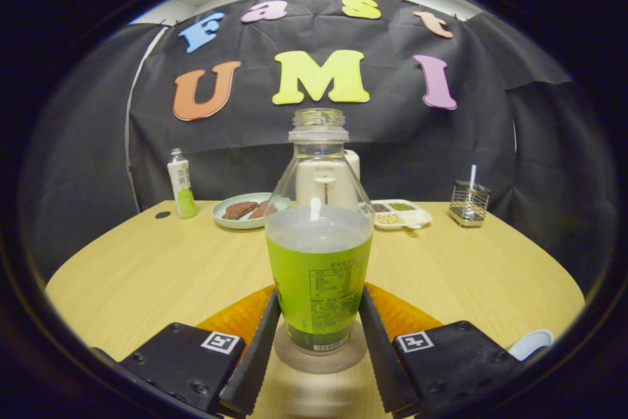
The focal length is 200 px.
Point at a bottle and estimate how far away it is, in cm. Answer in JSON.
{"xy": [319, 212], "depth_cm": 9.4}
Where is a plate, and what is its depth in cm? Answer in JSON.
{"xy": [242, 223], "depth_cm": 40.5}
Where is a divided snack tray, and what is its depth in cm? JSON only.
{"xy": [397, 214], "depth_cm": 43.6}
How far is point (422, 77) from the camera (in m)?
0.523
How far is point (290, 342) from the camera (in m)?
0.146
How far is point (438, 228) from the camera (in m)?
0.390
